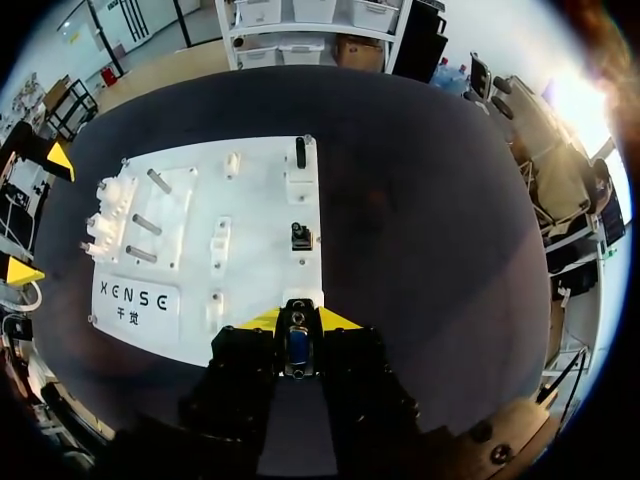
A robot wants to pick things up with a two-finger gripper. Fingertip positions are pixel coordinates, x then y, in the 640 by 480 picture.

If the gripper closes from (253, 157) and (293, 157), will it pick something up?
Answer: No

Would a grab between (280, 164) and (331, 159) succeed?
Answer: Yes

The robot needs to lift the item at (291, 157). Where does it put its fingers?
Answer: [[284, 167], [327, 165]]

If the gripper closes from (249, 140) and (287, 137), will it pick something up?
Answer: No

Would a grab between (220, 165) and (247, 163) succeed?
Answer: Yes

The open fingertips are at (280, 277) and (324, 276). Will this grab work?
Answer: No

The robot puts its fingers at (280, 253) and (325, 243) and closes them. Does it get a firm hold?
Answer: Yes

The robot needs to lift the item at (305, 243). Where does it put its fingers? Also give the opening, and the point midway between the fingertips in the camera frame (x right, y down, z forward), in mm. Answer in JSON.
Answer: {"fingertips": [[280, 242], [323, 242]], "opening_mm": 38, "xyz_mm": [-5, 7, 186]}

